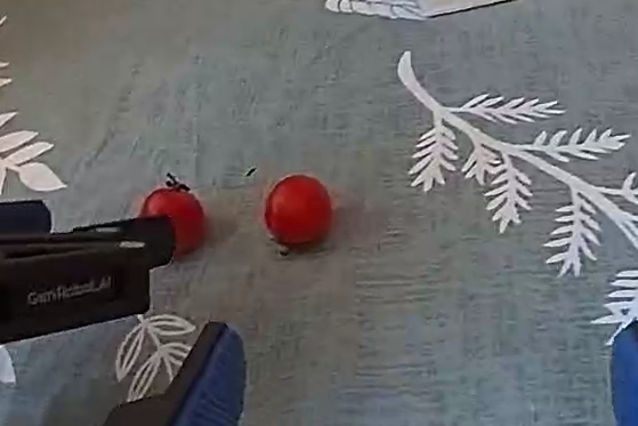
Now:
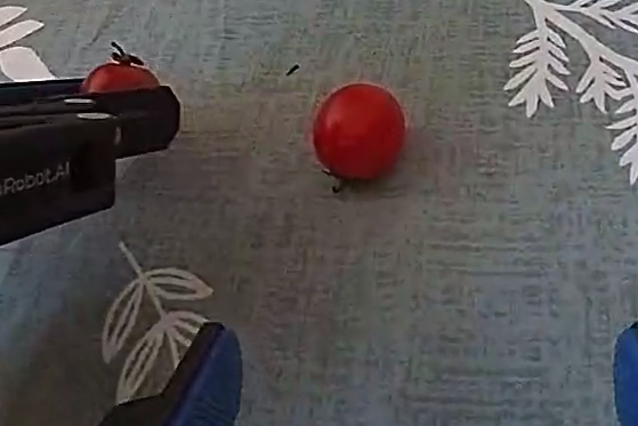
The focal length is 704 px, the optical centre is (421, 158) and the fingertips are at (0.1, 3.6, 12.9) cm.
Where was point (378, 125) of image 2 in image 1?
[312, 203]
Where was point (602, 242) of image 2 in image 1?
[477, 274]
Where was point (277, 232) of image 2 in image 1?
[241, 288]
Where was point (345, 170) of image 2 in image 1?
[289, 238]
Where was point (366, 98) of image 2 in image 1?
[303, 185]
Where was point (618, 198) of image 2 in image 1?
[490, 243]
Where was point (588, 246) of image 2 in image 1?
[467, 278]
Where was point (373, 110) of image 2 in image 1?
[308, 192]
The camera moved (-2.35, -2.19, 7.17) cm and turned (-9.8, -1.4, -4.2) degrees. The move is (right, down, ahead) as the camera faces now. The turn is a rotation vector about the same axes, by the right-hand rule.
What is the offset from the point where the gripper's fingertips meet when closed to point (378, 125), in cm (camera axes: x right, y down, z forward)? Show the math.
Same point in image 1: (312, 203)
Lens distortion: small
Without the rotation = (312, 203) rotated by (9.8, 1.4, 4.2) degrees = (331, 75)
Shift in y = 75 − 125 = -50 px
Pixels from centre = 75 − 158 = -83 px
Depth = (focal length × move down − pixels from centre × move ahead) ÷ shift = (704 × (-2.19) − (-83) × 7.17) ÷ (-50) = (-1541.76 − (-595.11)) ÷ (-50) = -946.65 ÷ (-50) = 18.9 cm
Right of the camera = (x − centre x) × depth ÷ focal length = (378 − 421) × 18.9 ÷ 704 = -1.2 cm
Down from the camera = (y − centre y) × depth ÷ focal length = (125 − 158) × 18.9 ÷ 704 = -0.9 cm
From the fingertips = (right, down, depth) − fingertips = (-1.2, -0.9, 18.9) − (0.1, 3.6, 12.9) = (-1.3, -4.5, 6.0) cm
Between the fingers? no
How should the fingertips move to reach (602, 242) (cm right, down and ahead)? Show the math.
Same point in image 1: (477, 274)
Lens distortion: small
Without the rotation = (477, 274) rotated by (9.8, 1.4, 4.2) degrees = (489, 157)
Shift in x = 489 − 602 = -113 px
Pixels from centre = 489 − 421 = 68 px
Depth = (focal length × move right − pixels from centre × move ahead) ÷ shift = (704 × (-2.35) − 68 × 7.17) ÷ (-113) = (-1654.4 − 487.56) ÷ (-113) = -2141.96 ÷ (-113) = 19.0 cm
Right of the camera = (x − centre x) × depth ÷ focal length = (602 − 421) × 19.0 ÷ 704 = 4.9 cm
Down from the camera = (y − centre y) × depth ÷ focal length = (242 − 158) × 19.0 ÷ 704 = 2.3 cm
From the fingertips = (right, down, depth) − fingertips = (4.9, 2.3, 19.0) − (0.1, 3.6, 12.9) = (4.8, -1.3, 6.1) cm
Between the fingers? no
